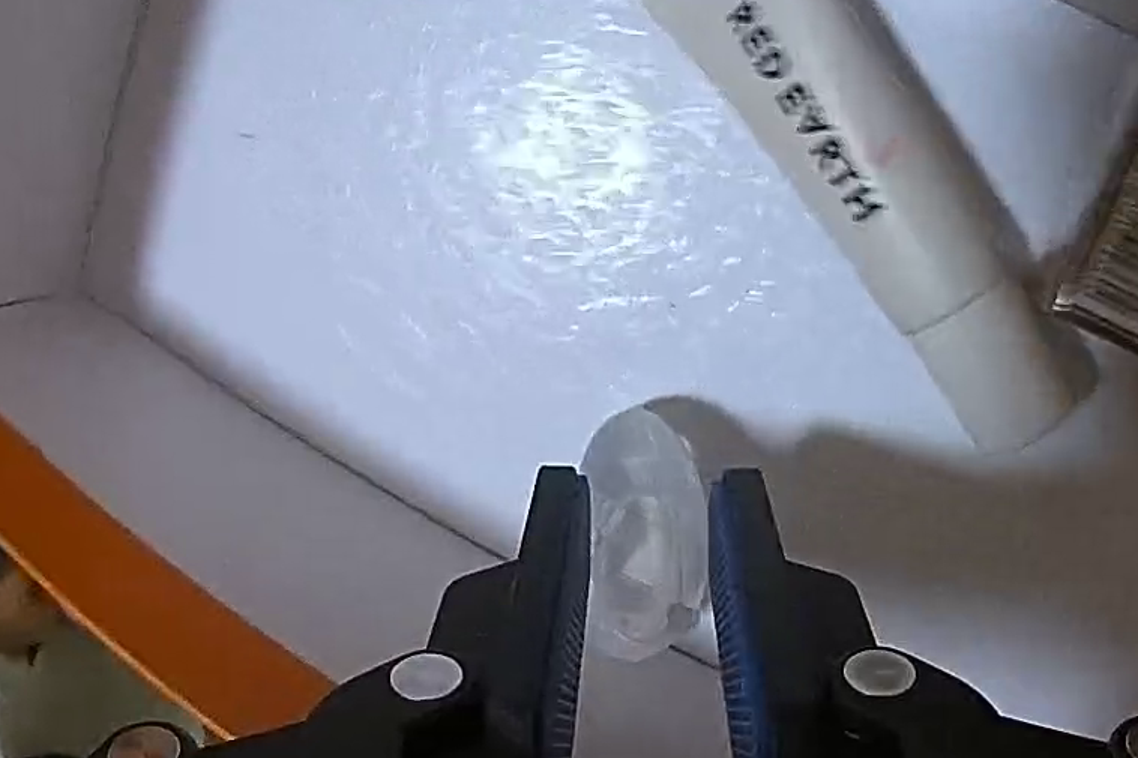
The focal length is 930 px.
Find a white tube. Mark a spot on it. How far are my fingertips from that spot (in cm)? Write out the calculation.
Where the fingertips would meet: at (638, 520), depth ≈ 12.9 cm
White tube: at (830, 96), depth ≈ 13.0 cm
Ahead = object depth − fingertip depth = 13.0 − 12.9 = 0.1 cm
Right of the fingertips ≈ 2.8 cm
Down from the fingertips ≈ -6.1 cm
Distance = √(ahead² + right² + down²) = √(0.1² + 2.8² + (-6.1)²) = 6.7 cm
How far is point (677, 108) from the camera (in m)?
0.147
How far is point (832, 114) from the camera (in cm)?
13.1
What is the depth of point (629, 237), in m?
0.152
